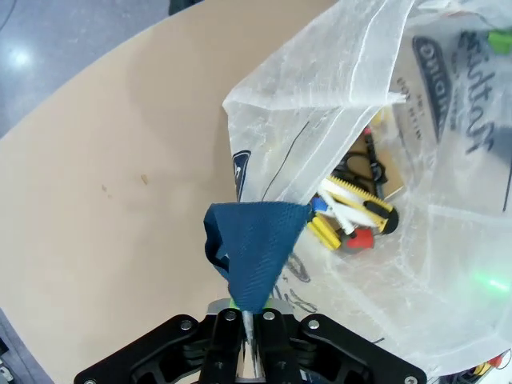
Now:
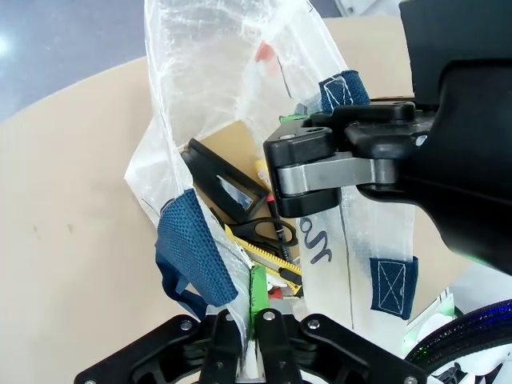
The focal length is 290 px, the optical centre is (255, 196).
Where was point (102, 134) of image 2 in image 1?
[167, 77]
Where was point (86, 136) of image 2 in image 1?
[150, 83]
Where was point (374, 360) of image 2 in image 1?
on the gripper
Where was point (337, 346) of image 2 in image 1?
on the gripper
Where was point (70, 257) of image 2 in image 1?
[148, 207]
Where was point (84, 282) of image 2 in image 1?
[166, 232]
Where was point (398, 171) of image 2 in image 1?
moved
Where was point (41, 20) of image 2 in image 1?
[63, 16]
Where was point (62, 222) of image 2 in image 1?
[136, 172]
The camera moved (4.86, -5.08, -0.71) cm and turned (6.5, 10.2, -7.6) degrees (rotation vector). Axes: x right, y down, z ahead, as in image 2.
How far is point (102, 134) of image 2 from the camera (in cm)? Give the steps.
Match in image 1: (167, 77)
Lens distortion: too large to triangulate
Depth ≈ 34.5 cm
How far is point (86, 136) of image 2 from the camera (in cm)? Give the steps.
Match in image 1: (150, 83)
Lens distortion: too large to triangulate
Depth ≈ 33.9 cm
